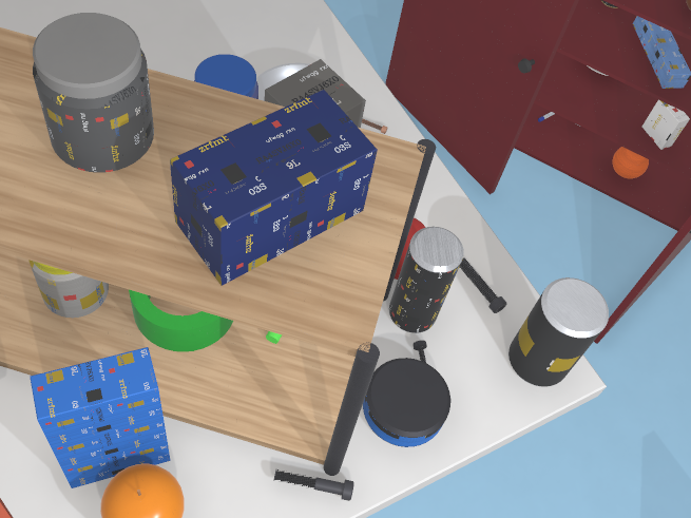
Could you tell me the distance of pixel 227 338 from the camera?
0.88 m

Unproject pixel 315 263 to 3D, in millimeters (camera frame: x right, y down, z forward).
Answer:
(-23, 3, 656)

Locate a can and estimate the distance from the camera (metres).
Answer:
(425, 279), 0.829 metres

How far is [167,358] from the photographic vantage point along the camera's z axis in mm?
863

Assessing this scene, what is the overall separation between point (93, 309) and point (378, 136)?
35.5 cm

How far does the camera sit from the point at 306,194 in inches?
23.95

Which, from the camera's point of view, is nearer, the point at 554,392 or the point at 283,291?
the point at 283,291

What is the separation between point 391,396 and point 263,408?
0.420 feet

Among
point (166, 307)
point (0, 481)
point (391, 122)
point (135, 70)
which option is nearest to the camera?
point (135, 70)

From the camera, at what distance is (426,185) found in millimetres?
1037

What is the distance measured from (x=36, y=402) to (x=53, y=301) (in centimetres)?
20.5

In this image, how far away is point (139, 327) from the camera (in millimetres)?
868

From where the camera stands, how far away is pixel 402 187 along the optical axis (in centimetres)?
70.6

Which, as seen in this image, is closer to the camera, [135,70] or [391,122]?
[135,70]

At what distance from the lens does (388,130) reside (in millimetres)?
1076

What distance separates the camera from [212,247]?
607 mm

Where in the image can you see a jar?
(94, 91)

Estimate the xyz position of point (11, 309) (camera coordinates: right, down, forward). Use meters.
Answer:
(-0.343, 0.052, 0.871)

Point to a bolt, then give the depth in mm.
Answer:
(483, 287), 951 mm

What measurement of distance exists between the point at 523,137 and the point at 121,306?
137.7 centimetres
